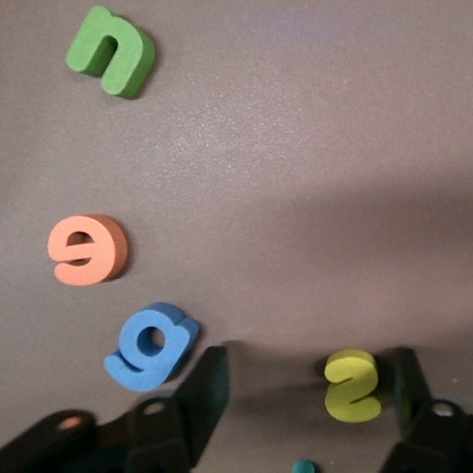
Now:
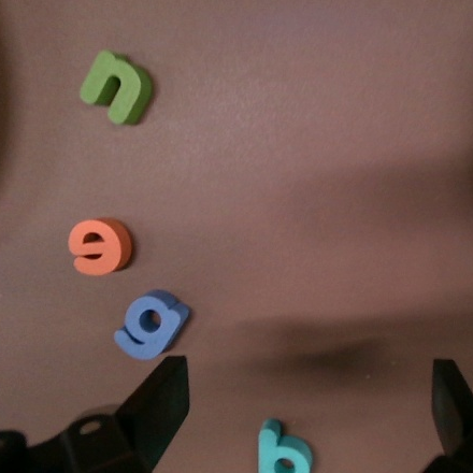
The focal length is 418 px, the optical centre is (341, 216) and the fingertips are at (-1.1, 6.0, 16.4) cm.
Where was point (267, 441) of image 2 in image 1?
out of view
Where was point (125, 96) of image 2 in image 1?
[123, 61]
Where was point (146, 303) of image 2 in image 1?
[146, 319]
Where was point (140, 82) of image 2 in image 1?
[142, 44]
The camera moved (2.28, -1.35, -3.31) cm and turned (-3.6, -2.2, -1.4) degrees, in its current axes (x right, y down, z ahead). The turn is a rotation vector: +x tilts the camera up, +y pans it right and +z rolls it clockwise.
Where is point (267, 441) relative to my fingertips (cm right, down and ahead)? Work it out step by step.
Match in image 1: out of view, so can't triangulate
Estimated depth ≈ 19.4 cm
Right of the camera ≈ -3.5 cm
Down from the camera ≈ 10.6 cm
From the fingertips = (right, down, depth) - fingertips = (-3.5, 10.6, 19.4) - (-1.1, 6.0, 16.4) = (-2.4, 4.6, 3.0) cm
Between the fingers? no
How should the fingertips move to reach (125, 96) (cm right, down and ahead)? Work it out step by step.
Match in image 1: (123, 61)
Lens distortion: small
Without the rotation = (123, 61) rotated by (3.6, 2.2, 1.4) degrees = (142, 28)
Disparity in y = 28 - 96 = -68 px
Pixels from centre = 28 - 216 = -188 px
Depth = (focal length × move down - pixels from centre × move ahead) / disparity = (418 × (-1.35) - (-188) × (-3.31)) / (-68) = (-564.3 - 622.28) / (-68) = -1186.58 / (-68) = 17.4 cm
Right of the camera ≈ -9.1 cm
Down from the camera ≈ -5.1 cm
From the fingertips = (right, down, depth) - fingertips = (-9.1, -5.1, 17.4) - (-1.1, 6.0, 16.4) = (-8.0, -11.1, 1.0) cm
Between the fingers? no
